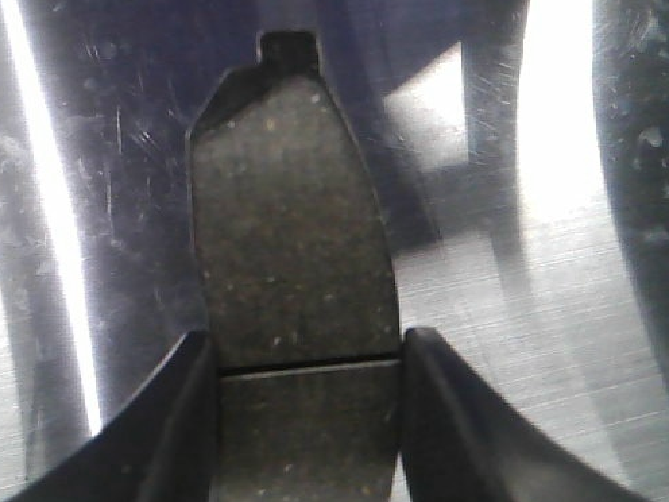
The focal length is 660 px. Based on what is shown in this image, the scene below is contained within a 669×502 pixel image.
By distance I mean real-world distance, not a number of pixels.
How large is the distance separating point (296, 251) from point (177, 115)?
0.622 feet

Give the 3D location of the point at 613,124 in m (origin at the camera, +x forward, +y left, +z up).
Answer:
(0.297, -0.123, 0.056)

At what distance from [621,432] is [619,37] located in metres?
0.175

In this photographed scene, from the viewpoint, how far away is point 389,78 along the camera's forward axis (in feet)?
0.979

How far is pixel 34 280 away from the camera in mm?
268

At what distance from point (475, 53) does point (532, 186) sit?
67 millimetres

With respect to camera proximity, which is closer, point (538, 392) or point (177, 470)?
point (177, 470)

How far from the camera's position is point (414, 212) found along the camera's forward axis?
0.967ft

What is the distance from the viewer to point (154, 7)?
290mm

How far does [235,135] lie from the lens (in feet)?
0.361

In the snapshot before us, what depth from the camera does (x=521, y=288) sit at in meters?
0.295

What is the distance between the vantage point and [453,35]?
0.996 feet

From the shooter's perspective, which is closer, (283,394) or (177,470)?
(177,470)

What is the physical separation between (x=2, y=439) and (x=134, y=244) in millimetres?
89

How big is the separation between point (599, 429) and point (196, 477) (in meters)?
0.228

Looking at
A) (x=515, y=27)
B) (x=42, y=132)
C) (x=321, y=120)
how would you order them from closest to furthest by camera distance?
(x=321, y=120), (x=42, y=132), (x=515, y=27)

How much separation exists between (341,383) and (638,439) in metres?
0.215

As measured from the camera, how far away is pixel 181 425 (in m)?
0.092

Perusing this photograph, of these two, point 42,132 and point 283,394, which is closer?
point 283,394

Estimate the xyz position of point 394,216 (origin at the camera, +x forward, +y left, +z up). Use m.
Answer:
(0.293, -0.026, 0.015)

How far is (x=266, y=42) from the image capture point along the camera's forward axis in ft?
0.384

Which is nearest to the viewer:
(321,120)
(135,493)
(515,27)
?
(135,493)

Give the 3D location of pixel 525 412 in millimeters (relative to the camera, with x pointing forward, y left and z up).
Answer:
(283, -79, -66)
